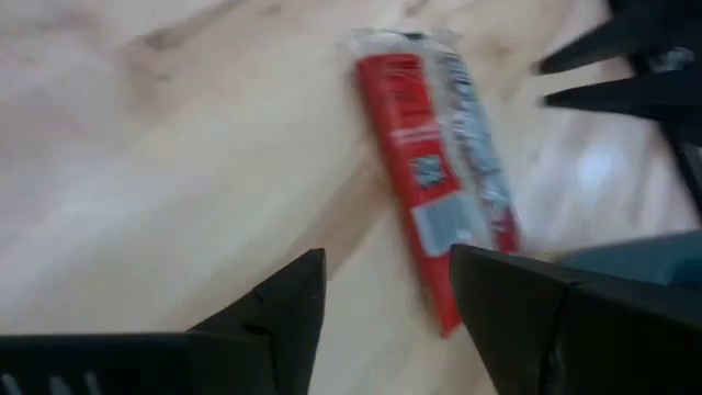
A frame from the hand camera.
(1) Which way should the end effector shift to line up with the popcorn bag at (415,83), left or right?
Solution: right
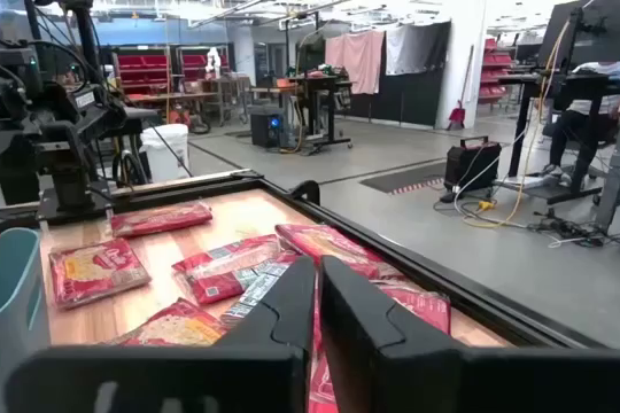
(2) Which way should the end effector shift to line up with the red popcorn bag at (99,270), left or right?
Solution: left
